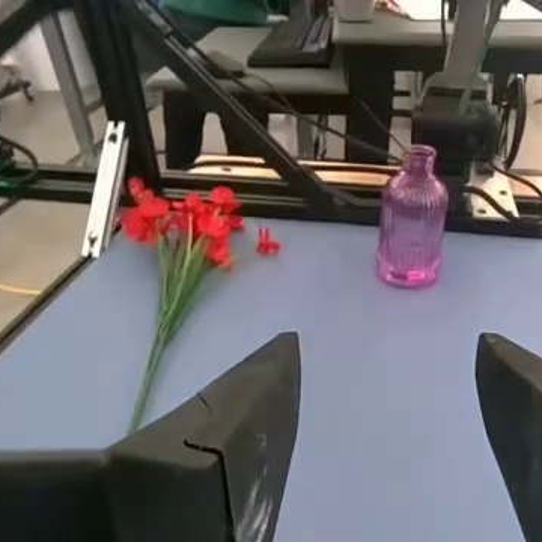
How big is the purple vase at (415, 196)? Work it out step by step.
Physical size ≈ 13.2 cm
Edge pixels: (406, 287), (421, 144)
Apparent size = √((421 - 406)² + (287 - 144)²) = 144 px
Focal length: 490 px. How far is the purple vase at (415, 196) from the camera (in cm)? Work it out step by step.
Distance = focal length × physical size / apparent size = 490 × 13.2 / 144 = 44.9 cm
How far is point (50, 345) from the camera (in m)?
0.399
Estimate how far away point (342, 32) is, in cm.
82.9
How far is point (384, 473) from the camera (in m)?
0.306
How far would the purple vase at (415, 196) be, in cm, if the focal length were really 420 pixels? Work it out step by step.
Distance = focal length × physical size / apparent size = 420 × 13.2 / 144 = 38.5 cm
